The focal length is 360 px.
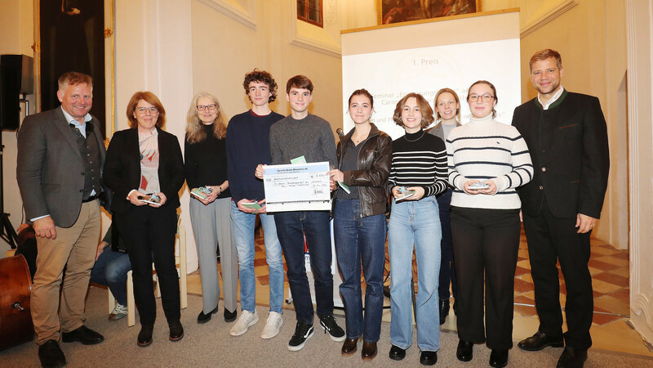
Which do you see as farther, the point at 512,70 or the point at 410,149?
the point at 512,70

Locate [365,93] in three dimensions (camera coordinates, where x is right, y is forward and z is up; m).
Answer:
(0.28, 2.56, 0.64)

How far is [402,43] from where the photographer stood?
156 inches

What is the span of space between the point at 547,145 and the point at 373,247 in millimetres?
1392

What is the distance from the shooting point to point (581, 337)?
7.99 ft

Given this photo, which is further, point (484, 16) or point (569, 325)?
point (484, 16)

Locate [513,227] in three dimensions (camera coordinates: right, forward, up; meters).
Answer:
(1.22, 2.33, -0.28)

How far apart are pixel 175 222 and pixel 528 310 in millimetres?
3402

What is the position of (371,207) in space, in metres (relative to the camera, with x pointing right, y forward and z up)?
(0.31, 2.46, -0.16)

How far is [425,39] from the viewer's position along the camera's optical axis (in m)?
3.93

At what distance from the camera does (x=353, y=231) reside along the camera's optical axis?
254cm

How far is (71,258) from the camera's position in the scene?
9.82 ft

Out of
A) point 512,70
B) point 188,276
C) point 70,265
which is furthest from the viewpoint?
point 188,276

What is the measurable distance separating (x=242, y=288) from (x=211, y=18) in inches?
192

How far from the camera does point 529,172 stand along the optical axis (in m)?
2.31

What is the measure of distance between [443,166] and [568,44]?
617 cm

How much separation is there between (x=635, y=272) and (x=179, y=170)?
3981mm

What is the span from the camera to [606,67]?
19.1 ft

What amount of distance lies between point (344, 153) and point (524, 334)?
217cm

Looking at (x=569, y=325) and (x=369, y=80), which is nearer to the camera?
(x=569, y=325)

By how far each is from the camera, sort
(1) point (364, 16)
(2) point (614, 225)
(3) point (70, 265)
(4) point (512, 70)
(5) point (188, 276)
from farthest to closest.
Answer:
(1) point (364, 16) → (2) point (614, 225) → (5) point (188, 276) → (4) point (512, 70) → (3) point (70, 265)

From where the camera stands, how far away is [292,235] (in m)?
2.75

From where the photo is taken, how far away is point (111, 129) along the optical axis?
4738 mm
